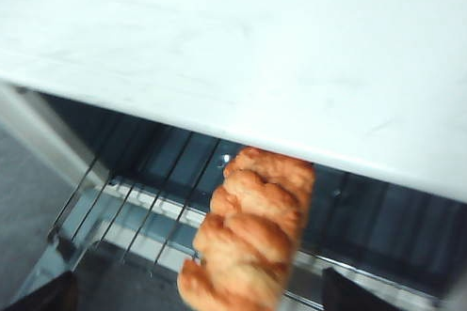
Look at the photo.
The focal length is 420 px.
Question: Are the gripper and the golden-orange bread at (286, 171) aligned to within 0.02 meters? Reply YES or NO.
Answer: NO.

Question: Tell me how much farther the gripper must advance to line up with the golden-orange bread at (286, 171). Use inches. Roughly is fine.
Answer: 4 inches.

